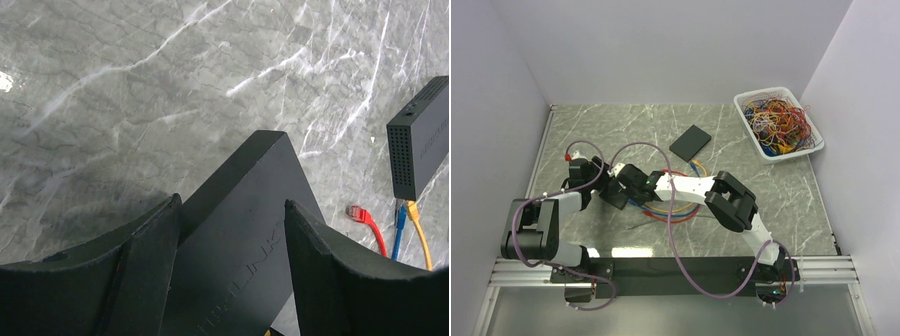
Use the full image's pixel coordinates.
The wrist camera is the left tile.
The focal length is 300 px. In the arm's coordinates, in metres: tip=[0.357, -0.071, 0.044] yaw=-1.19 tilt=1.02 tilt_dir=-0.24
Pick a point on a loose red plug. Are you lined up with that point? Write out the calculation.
Loose red plug: at (356, 213)
Spot straight below the gripper: (223, 202)
Gap right in the picture: about 0.175 m
Gap up in the picture: about -0.038 m
Picture right, in the arm's axes = (cos(yaw), sin(yaw)) = (cos(-1.19), sin(-1.19)) = (0.372, -0.928)
Picture up, in the arm's axes = (-sin(yaw), cos(yaw)) = (0.928, 0.372)
Move = gap right * picture right + gap up * picture up = 0.175 * (0.372, -0.928) + (-0.038) * (0.928, 0.372) = (0.030, -0.177) m
Goal = tip + move = (0.357, -0.071) + (0.030, -0.177) = (0.387, -0.248) m
Distance to move = sqrt(0.030^2 + (-0.177)^2) = 0.180 m
Lined up (within 0.02 m)? 0.180 >= 0.02, so no
